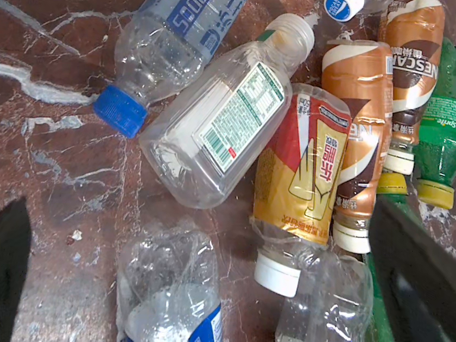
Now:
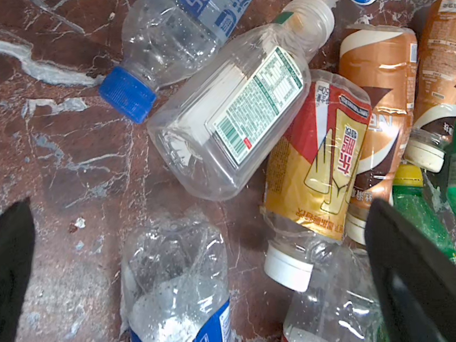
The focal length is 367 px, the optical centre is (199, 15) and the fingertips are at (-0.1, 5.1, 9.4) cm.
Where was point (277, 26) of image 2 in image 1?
[260, 43]
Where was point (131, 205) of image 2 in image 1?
[125, 217]
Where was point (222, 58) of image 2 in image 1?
[208, 74]
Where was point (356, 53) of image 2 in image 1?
[336, 67]
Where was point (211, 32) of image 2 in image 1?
[197, 51]
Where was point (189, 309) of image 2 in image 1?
[181, 313]
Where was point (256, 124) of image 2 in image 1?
[240, 135]
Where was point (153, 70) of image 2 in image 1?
[144, 87]
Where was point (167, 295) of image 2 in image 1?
[160, 299]
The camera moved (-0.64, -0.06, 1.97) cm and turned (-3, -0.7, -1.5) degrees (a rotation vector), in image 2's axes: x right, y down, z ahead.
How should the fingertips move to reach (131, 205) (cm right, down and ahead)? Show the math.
Same point in image 1: (125, 217)
Lens distortion: small
Without the rotation = (125, 217) rotated by (3, 0.7, 1.5) degrees = (127, 190)
Shift in y = 190 - 205 = -15 px
Pixels from centre = 190 - 15 = 175 px
Depth = (focal length * move down - pixels from centre * move ahead) / shift = (367 * (-0.06) - 175 * 1.97) / (-15) = (-22.02 - 344.75) / (-15) = -366.77 / (-15) = 24.5 cm
Right of the camera: about -4.5 cm
Down from the camera: about 11.9 cm
From the fingertips = (right, down, depth) - fingertips = (-4.5, 11.9, 24.5) - (-0.1, 5.1, 9.4) = (-4.4, 6.8, 15.1) cm
Between the fingers? no
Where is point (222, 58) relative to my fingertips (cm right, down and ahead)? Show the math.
Same point in image 1: (208, 74)
Lens distortion: small
Without the rotation = (208, 74) rotated by (3, 0.7, 1.5) degrees = (211, 55)
Shift in x = 211 - 222 = -11 px
Pixels from centre = 211 - 199 = 12 px
Depth = (focal length * move right - pixels from centre * move ahead) / shift = (367 * (-0.64) - 12 * 1.97) / (-11) = (-234.88 - 23.64) / (-11) = -258.52 / (-11) = 23.5 cm
Right of the camera: about 1.5 cm
Down from the camera: about 2.6 cm
From the fingertips = (right, down, depth) - fingertips = (1.5, 2.6, 23.5) - (-0.1, 5.1, 9.4) = (1.6, -2.5, 14.1) cm
Between the fingers? no
